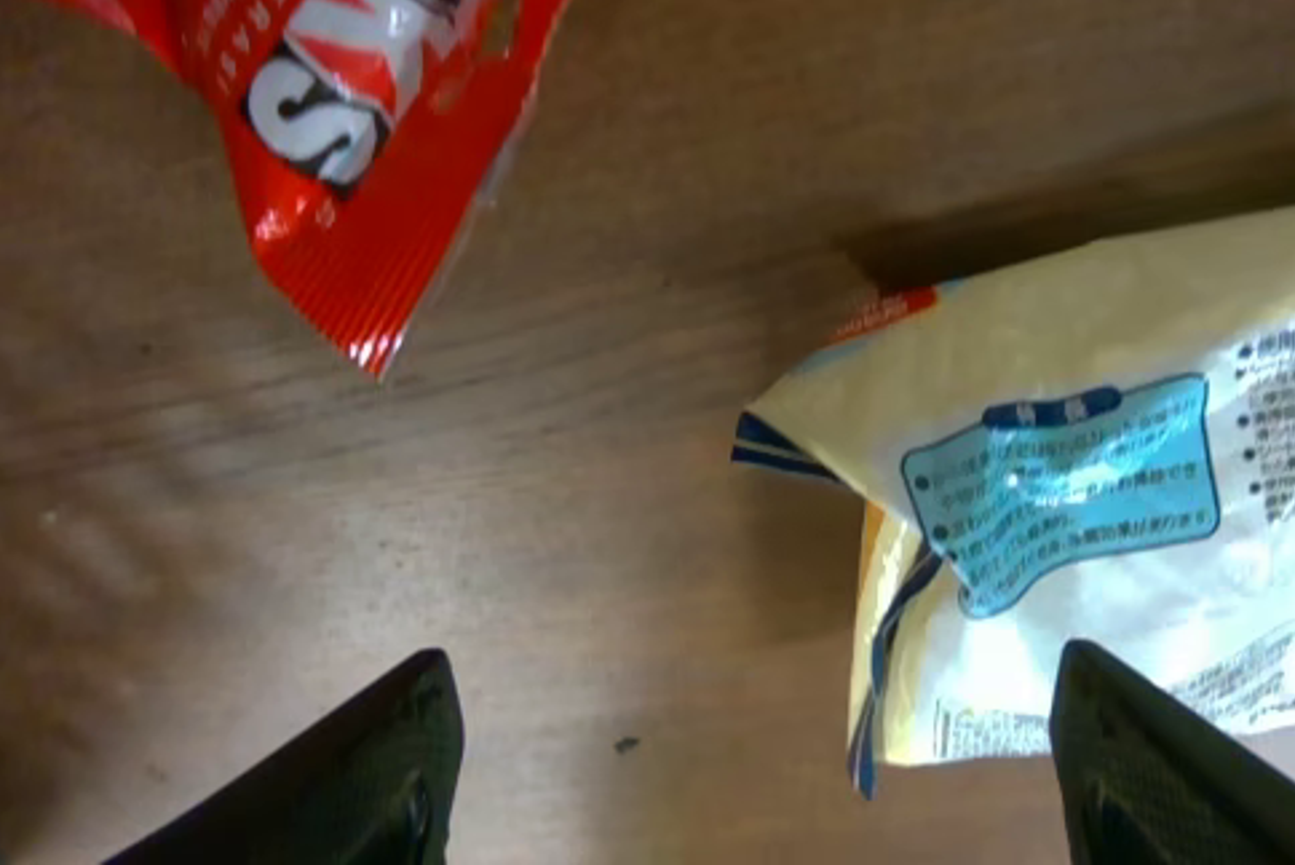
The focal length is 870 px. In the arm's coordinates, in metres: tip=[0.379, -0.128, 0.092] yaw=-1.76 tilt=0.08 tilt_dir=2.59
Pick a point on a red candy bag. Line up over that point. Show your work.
Red candy bag: at (351, 17)
Where the gripper would land: (771, 301)
Gap right in the picture ≈ -0.057 m
Gap up in the picture ≈ 0.060 m
Picture right, in the arm's axes = (cos(yaw), sin(yaw)) = (cos(-1.76), sin(-1.76)) = (-0.188, -0.982)
Picture up, in the arm's axes = (-sin(yaw), cos(yaw)) = (0.982, -0.188)
Move = gap right · picture right + gap up · picture up = -0.057 · (-0.188, -0.982) + 0.060 · (0.982, -0.188) = (0.070, 0.045) m
Goal = tip + move = (0.379, -0.128) + (0.070, 0.045) = (0.449, -0.083) m
Length of the move = √(0.070² + 0.045²) = 0.083 m
Lined up before moving (within 0.02 m)? 0.083 ≥ 0.02, so no
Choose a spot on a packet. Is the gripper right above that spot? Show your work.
Packet: at (1221, 448)
Where the gripper would land: (771, 301)
Gap right in the picture ≈ 0.081 m
Gap up in the picture ≈ -0.011 m
Picture right, in the arm's axes = (cos(yaw), sin(yaw)) = (cos(-1.76), sin(-1.76)) = (-0.188, -0.982)
Picture up, in the arm's axes = (-sin(yaw), cos(yaw)) = (0.982, -0.188)
Move = gap right · picture right + gap up · picture up = 0.081 · (-0.188, -0.982) + (-0.011) · (0.982, -0.188) = (-0.026, -0.077) m
Goal = tip + move = (0.379, -0.128) + (-0.026, -0.077) = (0.353, -0.205) m
Length of the move = √((-0.026)² + (-0.077)²) = 0.081 m
Lined up (within 0.02 m)? 0.081 ≥ 0.02, so no
